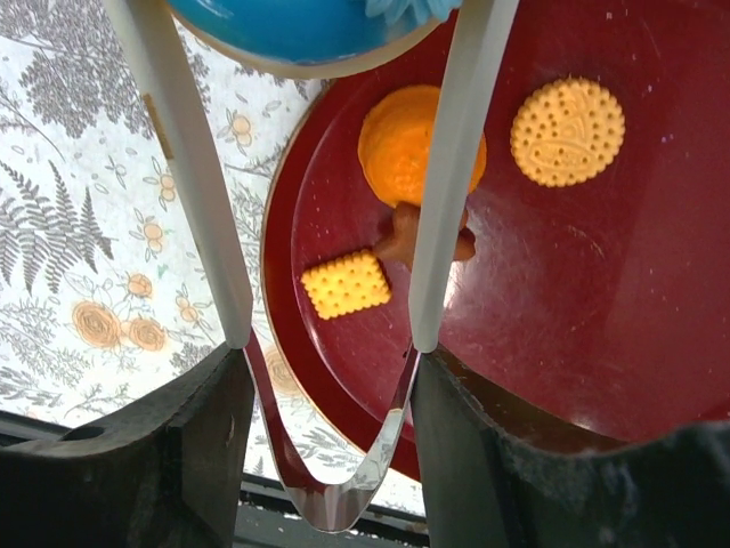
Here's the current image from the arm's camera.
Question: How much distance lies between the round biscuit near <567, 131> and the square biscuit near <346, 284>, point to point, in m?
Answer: ~0.136m.

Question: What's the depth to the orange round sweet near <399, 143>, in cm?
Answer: ~22.7cm.

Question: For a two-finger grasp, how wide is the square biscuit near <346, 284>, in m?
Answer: ~0.034m.

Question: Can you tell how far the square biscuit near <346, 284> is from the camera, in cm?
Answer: ~28.4cm.

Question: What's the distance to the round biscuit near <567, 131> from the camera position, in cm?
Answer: ~22.3cm.

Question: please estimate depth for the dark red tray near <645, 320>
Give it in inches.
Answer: ~10.4in.

